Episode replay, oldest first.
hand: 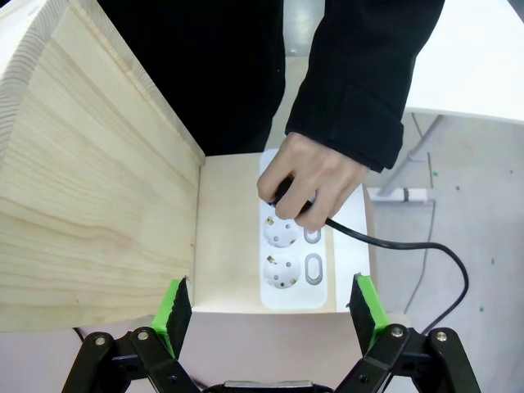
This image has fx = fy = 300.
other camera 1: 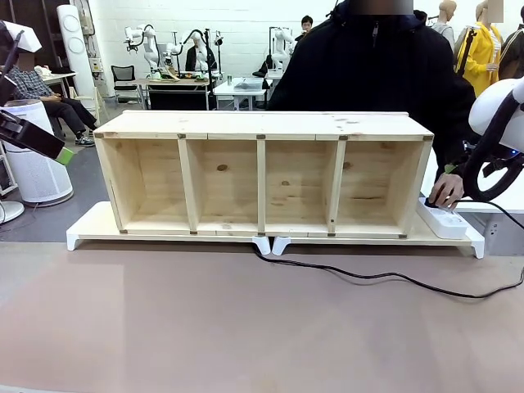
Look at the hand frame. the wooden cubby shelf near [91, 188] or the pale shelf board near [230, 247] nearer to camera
the wooden cubby shelf
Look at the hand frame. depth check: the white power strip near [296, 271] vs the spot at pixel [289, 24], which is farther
the spot at pixel [289, 24]
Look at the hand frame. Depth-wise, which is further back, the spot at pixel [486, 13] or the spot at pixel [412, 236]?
the spot at pixel [412, 236]
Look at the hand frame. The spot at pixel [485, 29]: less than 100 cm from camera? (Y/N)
Y
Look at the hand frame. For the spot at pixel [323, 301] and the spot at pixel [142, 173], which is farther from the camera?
the spot at pixel [323, 301]
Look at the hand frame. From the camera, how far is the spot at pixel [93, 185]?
approx. 16.8 cm
